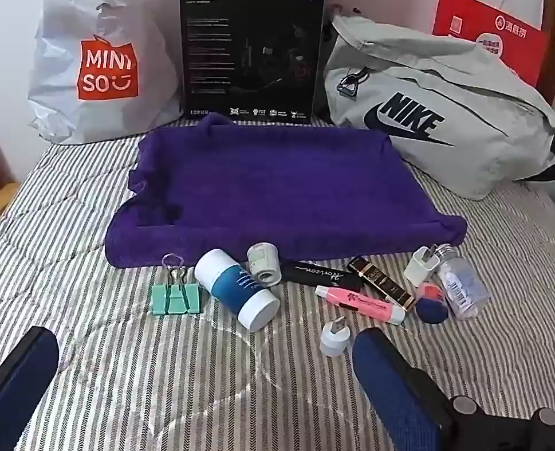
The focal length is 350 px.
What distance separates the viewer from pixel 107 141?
0.488m

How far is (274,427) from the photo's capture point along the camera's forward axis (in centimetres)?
23.0

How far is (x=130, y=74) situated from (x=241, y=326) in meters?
0.345

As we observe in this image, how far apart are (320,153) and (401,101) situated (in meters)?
0.146

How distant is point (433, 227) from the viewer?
1.175 ft

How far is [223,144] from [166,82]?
13.7cm

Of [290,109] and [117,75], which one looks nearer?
[117,75]

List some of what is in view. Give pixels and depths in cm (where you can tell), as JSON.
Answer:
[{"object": "pink highlighter", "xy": [359, 305], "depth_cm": 30.8}, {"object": "dark lipstick box", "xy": [381, 282], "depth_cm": 33.3}, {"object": "blue-and-white bottle", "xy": [237, 287], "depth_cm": 28.2}, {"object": "purple towel-lined tray", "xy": [269, 181], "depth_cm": 43.7}, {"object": "clear pill bottle", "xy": [461, 282]}, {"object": "black tube", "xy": [318, 274], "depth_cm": 33.0}]

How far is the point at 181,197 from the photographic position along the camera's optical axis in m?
0.397

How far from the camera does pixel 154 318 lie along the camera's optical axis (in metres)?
0.286

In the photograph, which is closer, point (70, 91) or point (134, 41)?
point (134, 41)

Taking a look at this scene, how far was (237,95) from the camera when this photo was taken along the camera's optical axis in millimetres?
529

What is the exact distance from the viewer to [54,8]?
31.5 cm

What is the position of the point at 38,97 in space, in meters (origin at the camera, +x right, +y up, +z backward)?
(-0.355, 0.202, -0.419)

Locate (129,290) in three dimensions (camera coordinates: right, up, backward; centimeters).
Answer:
(-13.6, -6.1, -30.3)

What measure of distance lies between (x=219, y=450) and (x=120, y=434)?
7.4 centimetres

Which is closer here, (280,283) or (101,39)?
(280,283)

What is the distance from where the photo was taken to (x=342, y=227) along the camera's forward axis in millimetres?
344
